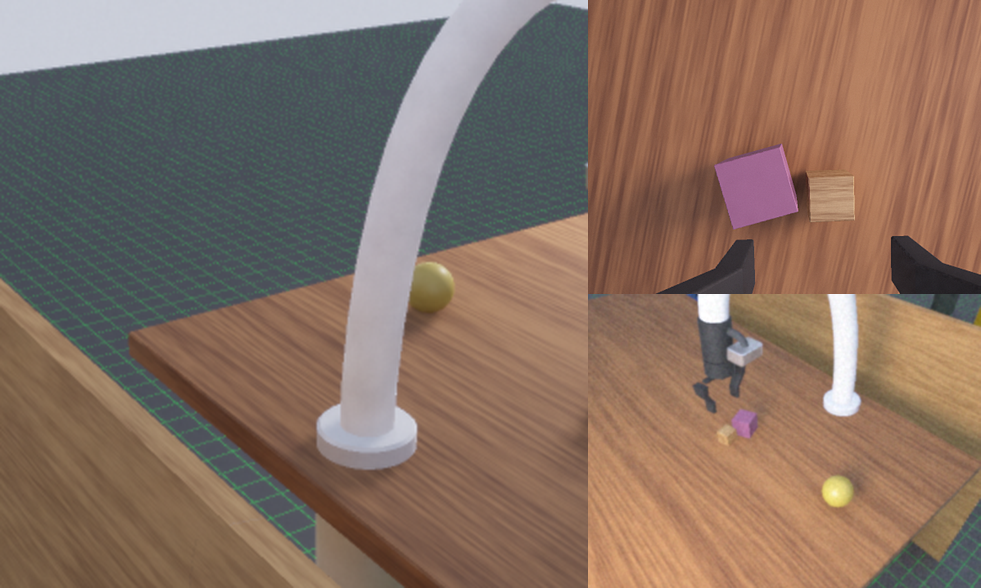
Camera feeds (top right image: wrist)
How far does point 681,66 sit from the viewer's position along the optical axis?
204 mm

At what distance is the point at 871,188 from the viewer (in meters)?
0.208

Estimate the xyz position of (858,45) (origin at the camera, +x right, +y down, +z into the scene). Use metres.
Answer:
(0.055, -0.075, 0.201)

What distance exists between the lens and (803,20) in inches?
7.88

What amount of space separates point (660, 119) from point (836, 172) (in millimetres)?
136

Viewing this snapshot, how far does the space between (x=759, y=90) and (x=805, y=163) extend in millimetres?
65

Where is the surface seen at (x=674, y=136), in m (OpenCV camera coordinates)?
(-0.082, -0.008, 0.208)

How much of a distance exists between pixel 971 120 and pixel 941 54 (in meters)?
0.056

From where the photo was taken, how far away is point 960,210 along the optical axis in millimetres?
208

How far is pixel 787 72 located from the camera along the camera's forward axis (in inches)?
7.99

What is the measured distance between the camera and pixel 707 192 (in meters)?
0.210

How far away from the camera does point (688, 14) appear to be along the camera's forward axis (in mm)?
201

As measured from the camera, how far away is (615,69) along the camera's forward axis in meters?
0.205

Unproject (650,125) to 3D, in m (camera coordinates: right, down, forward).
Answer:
(-0.100, -0.016, 0.207)

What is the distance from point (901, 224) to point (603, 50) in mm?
259

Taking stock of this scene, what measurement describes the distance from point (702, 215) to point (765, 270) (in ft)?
0.212

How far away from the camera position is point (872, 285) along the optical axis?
21.3cm
